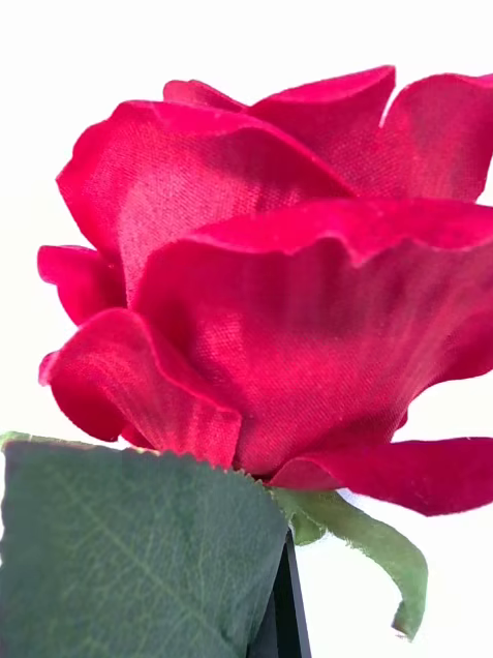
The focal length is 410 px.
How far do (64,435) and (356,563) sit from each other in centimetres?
9.1

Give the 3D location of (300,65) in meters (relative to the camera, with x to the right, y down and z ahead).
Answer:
(0.017, -0.081, 0.124)

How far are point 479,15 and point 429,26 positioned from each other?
0.014 m

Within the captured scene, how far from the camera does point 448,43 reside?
119 mm

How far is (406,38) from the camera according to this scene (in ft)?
0.396

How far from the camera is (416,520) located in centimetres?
10.7

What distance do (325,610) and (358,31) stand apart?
16.8 cm

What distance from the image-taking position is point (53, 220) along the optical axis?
0.428 feet

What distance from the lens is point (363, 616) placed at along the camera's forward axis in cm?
10.7

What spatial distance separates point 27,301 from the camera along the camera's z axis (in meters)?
0.129

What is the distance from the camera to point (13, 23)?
14.0cm

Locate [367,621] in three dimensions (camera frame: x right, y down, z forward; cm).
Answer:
(3.2, 7.8, 10.7)

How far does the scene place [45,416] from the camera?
12.4 centimetres

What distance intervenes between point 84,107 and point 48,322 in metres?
0.072

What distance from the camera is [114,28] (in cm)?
13.5

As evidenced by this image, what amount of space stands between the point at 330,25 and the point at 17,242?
121mm

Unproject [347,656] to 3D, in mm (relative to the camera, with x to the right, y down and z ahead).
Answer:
(27, 87, 106)

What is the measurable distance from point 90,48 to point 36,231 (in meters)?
0.065
